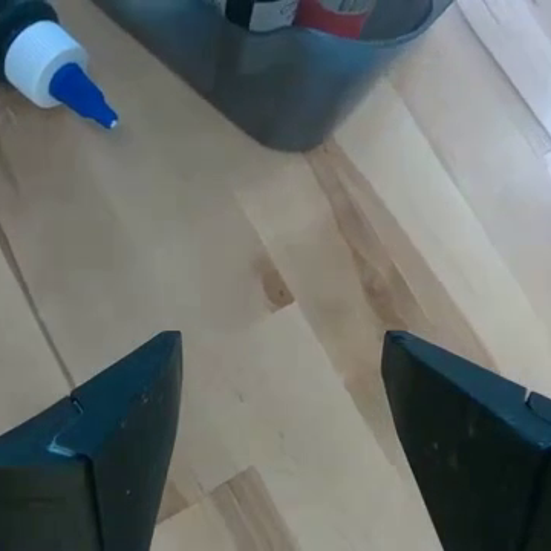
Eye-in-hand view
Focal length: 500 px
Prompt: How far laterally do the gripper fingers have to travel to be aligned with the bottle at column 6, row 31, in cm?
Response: Looks like 9.2 cm to the left.

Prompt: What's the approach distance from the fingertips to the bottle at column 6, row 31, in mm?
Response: 90 mm from the fingertips.

